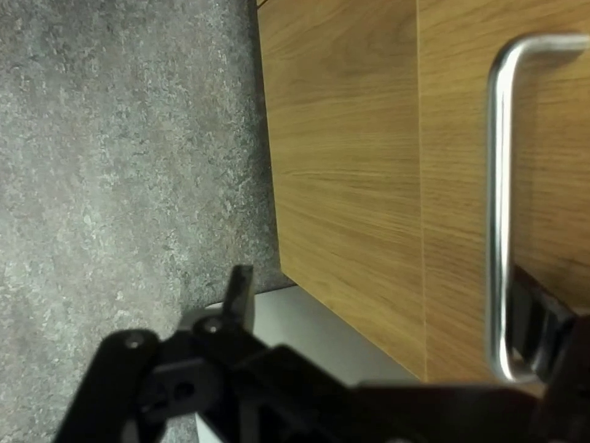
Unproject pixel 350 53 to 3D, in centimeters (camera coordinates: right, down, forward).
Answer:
(5.8, -17.6, 47.5)

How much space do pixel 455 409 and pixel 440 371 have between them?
346 millimetres

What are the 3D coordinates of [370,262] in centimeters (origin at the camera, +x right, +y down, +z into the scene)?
(8.3, 4.6, 50.4)

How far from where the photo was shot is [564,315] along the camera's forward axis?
12.7 centimetres

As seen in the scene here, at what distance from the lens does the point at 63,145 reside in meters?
0.748

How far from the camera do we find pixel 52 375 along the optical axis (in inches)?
31.74

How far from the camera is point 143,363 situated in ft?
0.326

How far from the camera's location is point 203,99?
81.2cm

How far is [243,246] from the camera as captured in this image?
34.81 inches

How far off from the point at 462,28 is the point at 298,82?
0.317m

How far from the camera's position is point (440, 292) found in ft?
1.275

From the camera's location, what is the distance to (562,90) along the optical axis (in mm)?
234

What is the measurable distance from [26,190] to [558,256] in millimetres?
771

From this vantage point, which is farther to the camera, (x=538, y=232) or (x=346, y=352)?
(x=346, y=352)

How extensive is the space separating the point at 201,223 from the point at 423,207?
1.766 feet

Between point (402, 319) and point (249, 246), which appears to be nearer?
point (402, 319)

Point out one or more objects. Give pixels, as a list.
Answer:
- handle [499,203]

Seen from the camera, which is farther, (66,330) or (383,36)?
(66,330)
